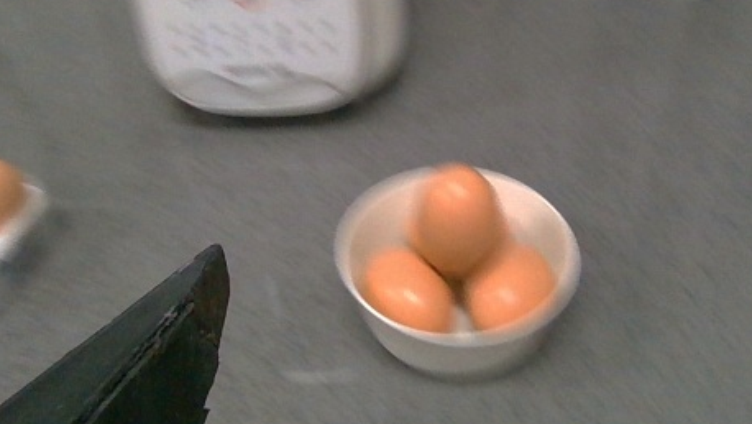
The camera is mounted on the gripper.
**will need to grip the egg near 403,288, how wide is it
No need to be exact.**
3 cm.

